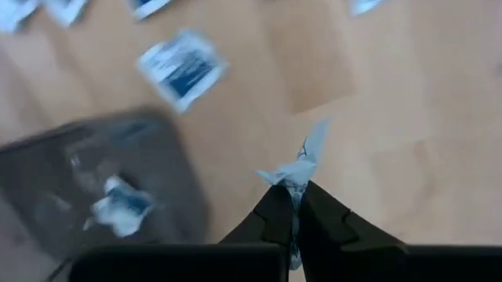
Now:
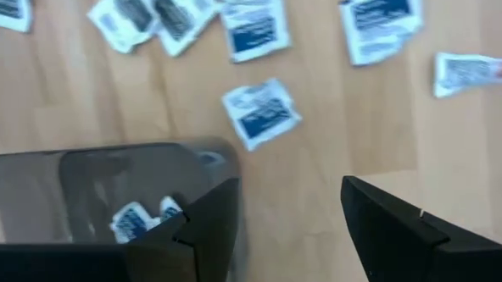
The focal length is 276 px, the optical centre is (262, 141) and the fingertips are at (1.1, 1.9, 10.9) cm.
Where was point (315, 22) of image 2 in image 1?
out of view
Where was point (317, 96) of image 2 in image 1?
[237, 38]
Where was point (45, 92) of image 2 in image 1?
out of view
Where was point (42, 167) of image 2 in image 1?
out of view
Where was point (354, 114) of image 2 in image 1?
[280, 49]
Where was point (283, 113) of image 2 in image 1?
[207, 64]
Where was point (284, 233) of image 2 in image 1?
[240, 184]
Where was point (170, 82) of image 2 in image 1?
[79, 57]
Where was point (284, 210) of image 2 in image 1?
[234, 163]
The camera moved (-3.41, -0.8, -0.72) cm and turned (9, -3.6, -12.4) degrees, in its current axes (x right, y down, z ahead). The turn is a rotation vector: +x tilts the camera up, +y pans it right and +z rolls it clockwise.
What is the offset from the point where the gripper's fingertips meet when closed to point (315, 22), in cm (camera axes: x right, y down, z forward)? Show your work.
Same point in image 1: out of view, so can't triangulate
Depth by eye ≈ 19.9 cm
Right of the camera = (x - centre x) × depth / focal length = (315 - 262) × 19.9 / 276 = 3.8 cm
Down from the camera = (y - centre y) × depth / focal length = (22 - 141) × 19.9 / 276 = -8.6 cm
Offset = (right, down, depth) - fingertips = (3.8, -8.6, 19.9) - (1.1, 1.9, 10.9) = (2.7, -10.5, 9.0) cm
Would closing now pinch that exact spot? no
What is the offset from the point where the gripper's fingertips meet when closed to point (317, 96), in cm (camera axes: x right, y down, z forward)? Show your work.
Same point in image 1: (237, 38)
Lens distortion: small
Without the rotation = (237, 38) rotated by (-9, 3.6, 12.4) degrees = (272, 84)
Shift in x = 272 - 317 = -45 px
Pixels from centre = 272 - 262 = 10 px
Depth = (focal length × move right - pixels from centre × move ahead) / shift = (276 × (-3.41) - 10 × (-0.72)) / (-45) = (-941.16 - (-7.2)) / (-45) = -933.96 / (-45) = 20.8 cm
Right of the camera = (x - centre x) × depth / focal length = (317 - 262) × 20.8 / 276 = 4.1 cm
Down from the camera = (y - centre y) × depth / focal length = (96 - 141) × 20.8 / 276 = -3.4 cm
Offset = (right, down, depth) - fingertips = (4.1, -3.4, 20.8) - (1.1, 1.9, 10.9) = (3.0, -5.3, 9.9) cm
Would closing now pinch that exact spot? no
